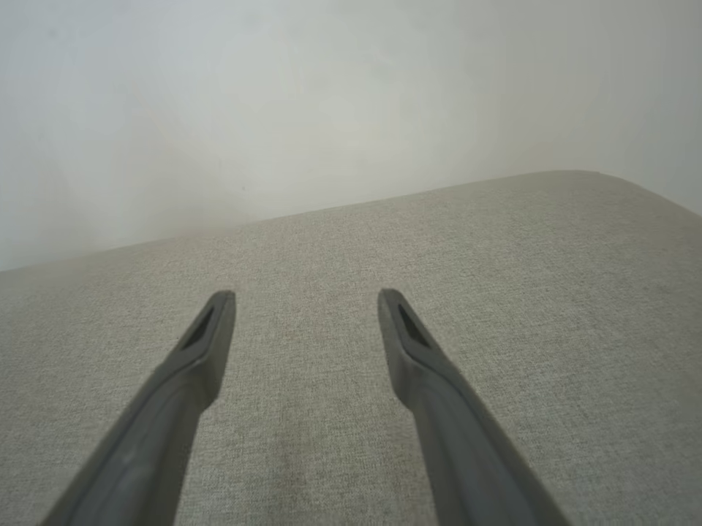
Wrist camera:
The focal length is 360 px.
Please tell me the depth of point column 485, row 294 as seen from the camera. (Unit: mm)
245 mm.
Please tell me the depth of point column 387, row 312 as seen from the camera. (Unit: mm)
100 mm.
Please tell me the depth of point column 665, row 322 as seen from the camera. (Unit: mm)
213 mm.
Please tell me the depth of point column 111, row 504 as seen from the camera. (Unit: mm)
50 mm.
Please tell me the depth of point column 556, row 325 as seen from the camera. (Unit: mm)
218 mm.
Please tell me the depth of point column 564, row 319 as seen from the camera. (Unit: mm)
221 mm.
